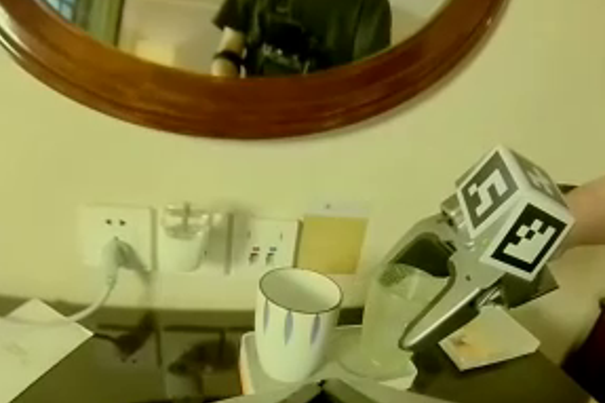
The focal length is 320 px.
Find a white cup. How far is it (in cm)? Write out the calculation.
Pixel: (294, 347)
Edge pixels: (256, 320), (332, 330)
Size in the image = sqrt((332 - 256)**2 + (330 - 320)**2) = 77 px
Physical size ~ 6.6 cm
Distance from the camera = focal length * physical size / size in the image = 320 * 6.6 / 77 = 27.4 cm
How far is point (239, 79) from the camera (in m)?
0.335
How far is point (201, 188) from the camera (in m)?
0.383
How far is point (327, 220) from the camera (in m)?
0.450
